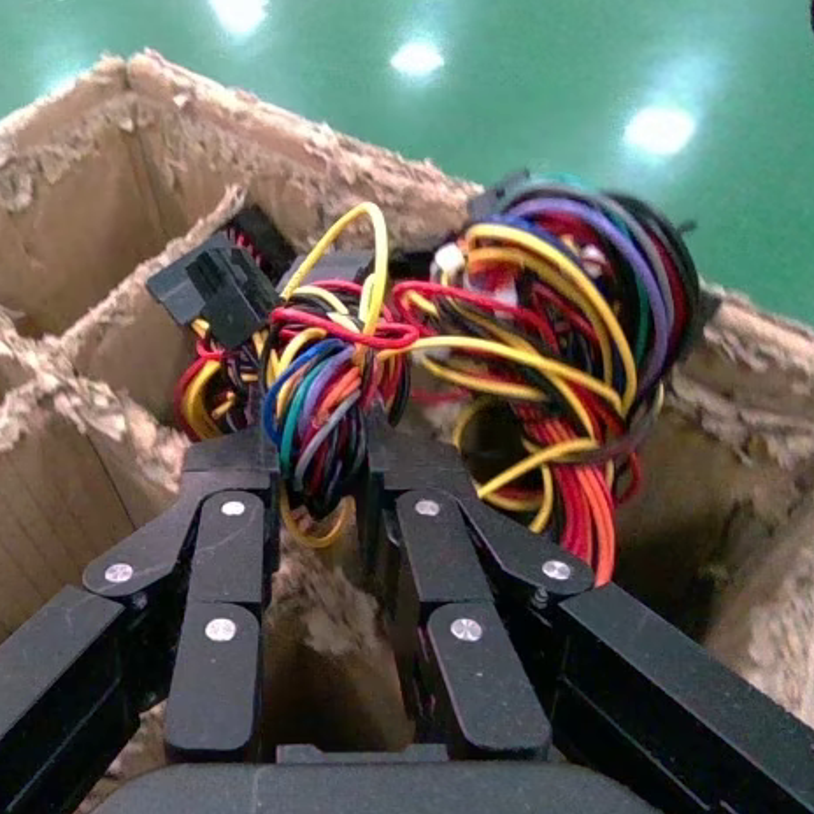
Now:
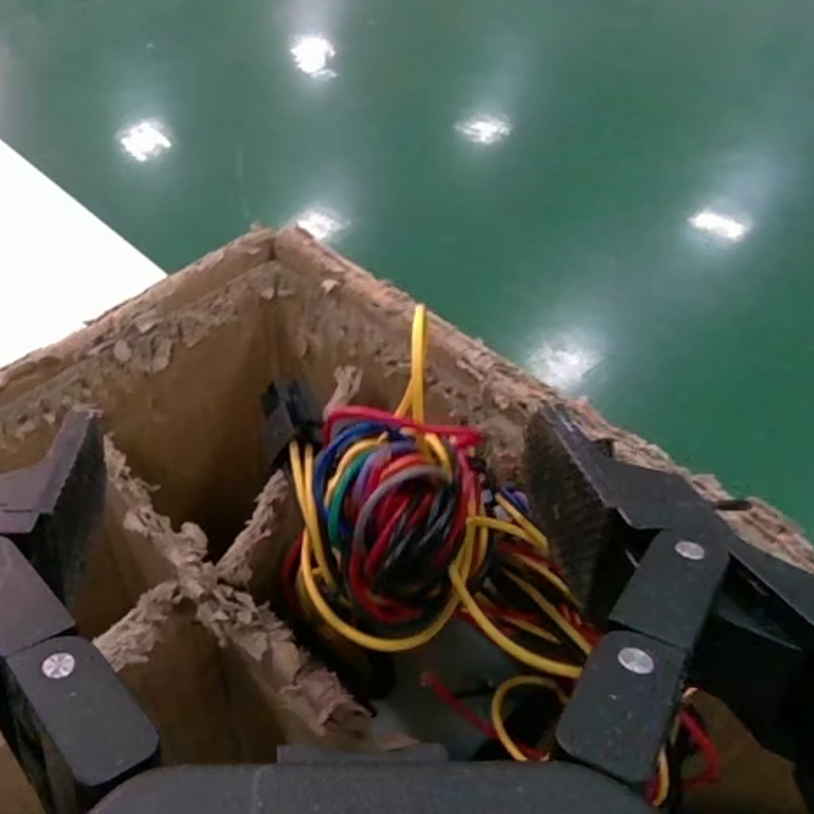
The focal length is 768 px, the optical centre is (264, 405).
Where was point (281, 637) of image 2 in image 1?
[140, 419]
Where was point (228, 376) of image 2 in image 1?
[102, 218]
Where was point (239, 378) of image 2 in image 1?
[114, 221]
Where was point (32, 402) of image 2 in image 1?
out of view
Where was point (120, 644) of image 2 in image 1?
out of view
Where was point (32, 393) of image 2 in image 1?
out of view
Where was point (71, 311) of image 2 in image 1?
out of view
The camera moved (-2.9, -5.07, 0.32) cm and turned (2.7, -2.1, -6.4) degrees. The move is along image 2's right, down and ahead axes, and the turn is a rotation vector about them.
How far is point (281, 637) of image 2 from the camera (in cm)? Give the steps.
In image 1: (140, 419)
Lens distortion: small
Without the rotation = (140, 419) rotated by (-2.7, 2.1, 6.4) degrees = (166, 443)
Disparity in y = 443 − 637 = -194 px
Pixels from centre = 443 − 405 = 38 px
Depth = (focal length × move down − pixels from centre × move ahead) / disparity = (768 × (-5.07) − 38 × 0.32) / (-194) = (-3893.76 − 12.16) / (-194) = -3905.92 / (-194) = 20.1 cm
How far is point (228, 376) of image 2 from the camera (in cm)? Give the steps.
In image 1: (102, 218)
Lens distortion: small
Without the rotation = (102, 218) rotated by (-2.7, 2.1, 6.4) degrees = (152, 242)
Disparity in y = 242 − 376 = -134 px
Pixels from centre = 242 − 405 = -163 px
Depth = (focal length × move down − pixels from centre × move ahead) / disparity = (768 × (-5.07) − (-163) × 0.32) / (-134) = (-3893.76 − (-52.16)) / (-134) = -3841.6 / (-134) = 28.7 cm
